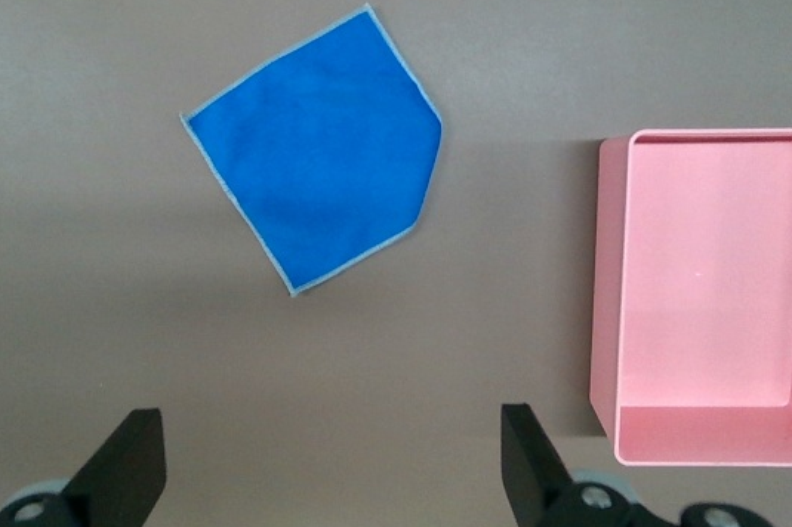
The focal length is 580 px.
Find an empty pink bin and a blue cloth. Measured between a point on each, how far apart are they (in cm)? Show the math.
Empty pink bin: pixel (606, 292), depth ≈ 58.5 cm
Blue cloth: pixel (319, 168), depth ≈ 62.4 cm
Difference in the image plane ≈ 32.5 cm
Depth difference = 62.4 - 58.5 = 3.9 cm
Total distance = √(difference in the image plane² + depth difference²) = √(32.5² + 3.9²) = 32.7 cm
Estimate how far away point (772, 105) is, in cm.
59.6
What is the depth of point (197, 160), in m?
0.63
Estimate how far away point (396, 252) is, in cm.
63.4
